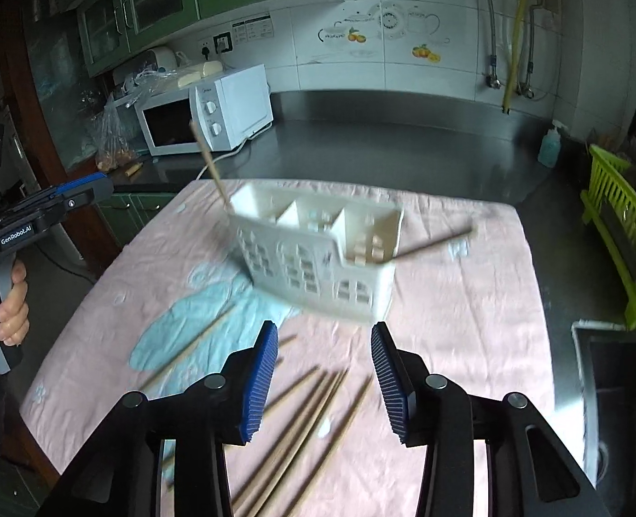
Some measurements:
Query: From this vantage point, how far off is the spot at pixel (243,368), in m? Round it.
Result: 0.09 metres
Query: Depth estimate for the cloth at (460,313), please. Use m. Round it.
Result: 0.34 metres
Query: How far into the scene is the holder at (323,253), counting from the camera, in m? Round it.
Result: 0.28 metres
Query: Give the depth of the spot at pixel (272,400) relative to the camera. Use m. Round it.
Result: 0.29 metres
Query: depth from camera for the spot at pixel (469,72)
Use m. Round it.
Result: 0.72 metres
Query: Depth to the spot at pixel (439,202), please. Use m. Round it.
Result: 0.51 metres
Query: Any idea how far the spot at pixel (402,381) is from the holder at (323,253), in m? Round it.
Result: 0.21 metres
